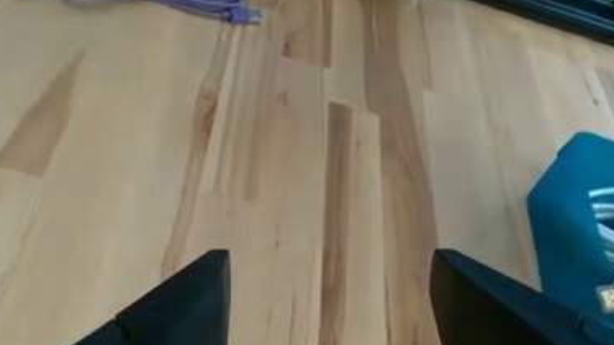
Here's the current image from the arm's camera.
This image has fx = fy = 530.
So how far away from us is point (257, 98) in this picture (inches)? ~16.1 in
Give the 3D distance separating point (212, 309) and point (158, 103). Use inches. ~12.2 in
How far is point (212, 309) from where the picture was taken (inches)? ~3.4 in
